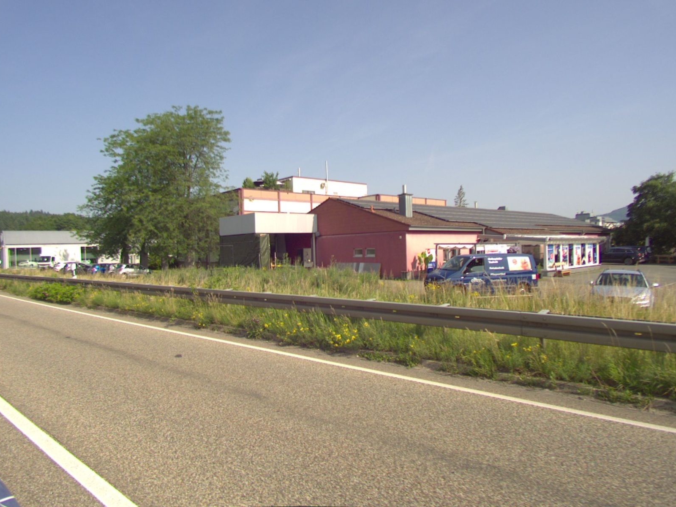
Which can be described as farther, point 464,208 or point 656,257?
point 464,208

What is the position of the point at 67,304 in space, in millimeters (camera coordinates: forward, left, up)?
(14236, 9575, -1762)

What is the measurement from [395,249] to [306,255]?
9.74 m

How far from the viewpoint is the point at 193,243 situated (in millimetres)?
40209

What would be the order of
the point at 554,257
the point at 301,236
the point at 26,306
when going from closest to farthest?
the point at 26,306
the point at 554,257
the point at 301,236

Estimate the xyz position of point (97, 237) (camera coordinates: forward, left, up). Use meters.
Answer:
(51.51, 30.55, 2.01)

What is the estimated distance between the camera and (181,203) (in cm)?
3658

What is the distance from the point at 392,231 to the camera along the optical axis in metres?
29.4

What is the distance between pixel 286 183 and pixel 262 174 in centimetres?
505

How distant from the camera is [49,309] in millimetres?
13510

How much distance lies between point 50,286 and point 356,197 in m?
53.8

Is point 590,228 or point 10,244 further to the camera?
point 10,244

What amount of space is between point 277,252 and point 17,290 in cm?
2260

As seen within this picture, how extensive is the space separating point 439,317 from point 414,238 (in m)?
23.5

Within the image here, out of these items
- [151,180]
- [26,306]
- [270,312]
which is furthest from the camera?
[151,180]

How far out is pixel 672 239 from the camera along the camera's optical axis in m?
47.3

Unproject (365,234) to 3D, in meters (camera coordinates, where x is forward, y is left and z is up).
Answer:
(31.33, -2.01, 1.36)

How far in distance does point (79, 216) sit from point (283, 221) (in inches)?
1349

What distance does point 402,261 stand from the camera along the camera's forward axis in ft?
94.9

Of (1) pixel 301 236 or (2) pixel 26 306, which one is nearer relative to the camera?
(2) pixel 26 306

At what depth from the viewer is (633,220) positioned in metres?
50.6

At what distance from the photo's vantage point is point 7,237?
218 feet

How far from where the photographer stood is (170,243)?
120 ft
